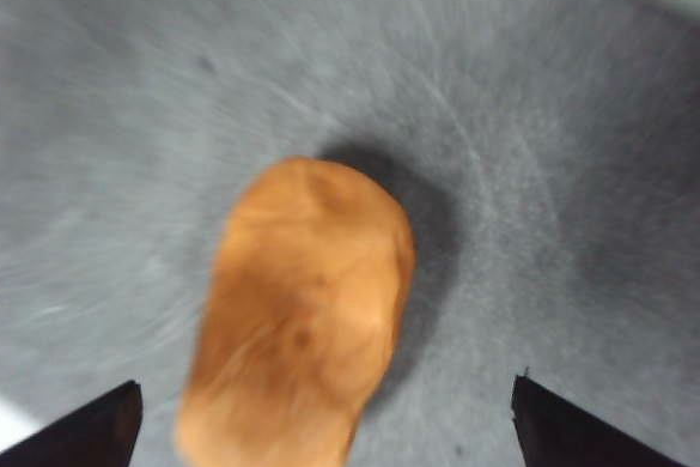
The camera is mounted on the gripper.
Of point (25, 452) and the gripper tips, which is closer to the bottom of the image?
Point (25, 452)
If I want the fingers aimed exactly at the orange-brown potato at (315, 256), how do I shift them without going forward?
Left: 0.1 in, then up: 1.2 in
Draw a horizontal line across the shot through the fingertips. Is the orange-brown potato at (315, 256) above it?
Yes
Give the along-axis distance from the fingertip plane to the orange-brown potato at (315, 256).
0.5 in
